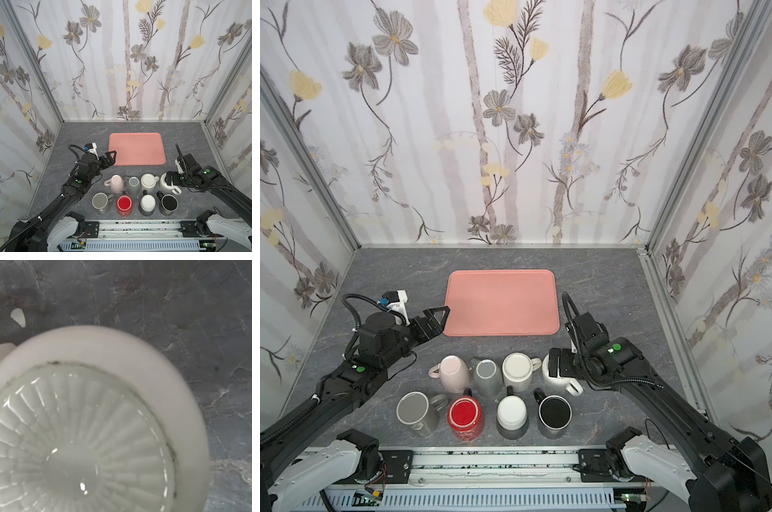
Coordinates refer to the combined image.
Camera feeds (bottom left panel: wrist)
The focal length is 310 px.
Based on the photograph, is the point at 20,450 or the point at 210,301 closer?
the point at 20,450

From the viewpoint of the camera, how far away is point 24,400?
0.327 ft

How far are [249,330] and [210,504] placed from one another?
9.8 centimetres

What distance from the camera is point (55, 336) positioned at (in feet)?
0.33

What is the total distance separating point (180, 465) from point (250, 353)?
0.10 metres

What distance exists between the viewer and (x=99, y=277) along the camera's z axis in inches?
7.21

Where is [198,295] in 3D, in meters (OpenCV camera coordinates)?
(0.040, -0.048, 0.177)

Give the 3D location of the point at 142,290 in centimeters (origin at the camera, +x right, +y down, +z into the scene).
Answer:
(0.9, -5.2, 18.1)

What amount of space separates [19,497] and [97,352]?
53 mm

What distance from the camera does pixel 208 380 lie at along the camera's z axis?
0.607 feet

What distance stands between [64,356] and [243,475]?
13.9 cm

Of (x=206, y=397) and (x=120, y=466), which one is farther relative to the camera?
(x=206, y=397)

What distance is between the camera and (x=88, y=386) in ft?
0.32

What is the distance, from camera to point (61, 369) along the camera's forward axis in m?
0.10

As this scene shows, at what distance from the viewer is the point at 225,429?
18.9 cm

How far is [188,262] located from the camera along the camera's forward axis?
0.17 meters

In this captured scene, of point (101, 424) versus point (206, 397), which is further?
point (206, 397)

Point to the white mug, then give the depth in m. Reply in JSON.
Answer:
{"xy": [85, 461], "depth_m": 0.102}
